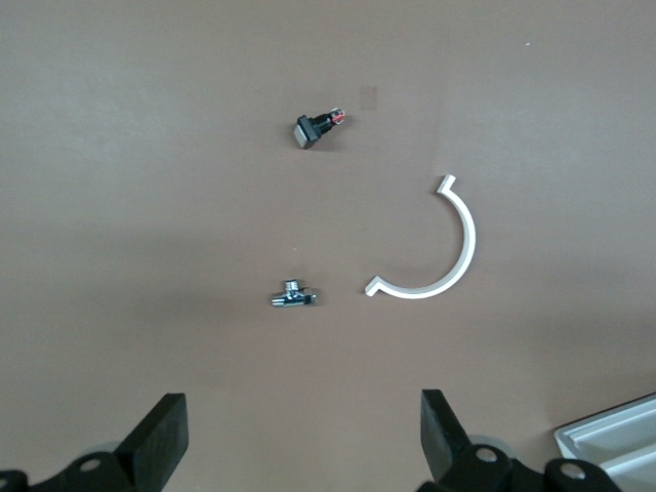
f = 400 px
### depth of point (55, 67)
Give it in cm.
The depth is 52 cm.

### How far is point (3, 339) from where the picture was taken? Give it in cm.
I'd say 59 cm.

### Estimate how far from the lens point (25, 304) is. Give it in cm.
It's roughly 58 cm from the lens.

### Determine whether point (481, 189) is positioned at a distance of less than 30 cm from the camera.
No.

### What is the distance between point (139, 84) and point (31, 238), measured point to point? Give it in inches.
11 in

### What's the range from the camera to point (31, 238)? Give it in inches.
It's 22 in away.

